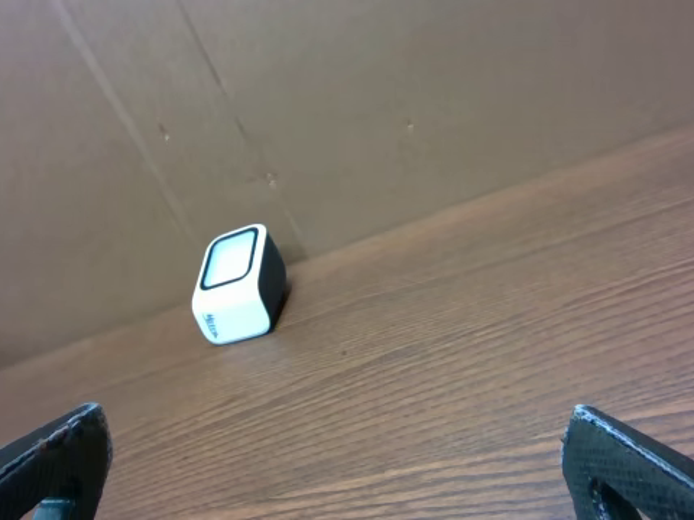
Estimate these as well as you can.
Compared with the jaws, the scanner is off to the left.
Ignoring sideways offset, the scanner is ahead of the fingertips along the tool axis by 38.8 centimetres.
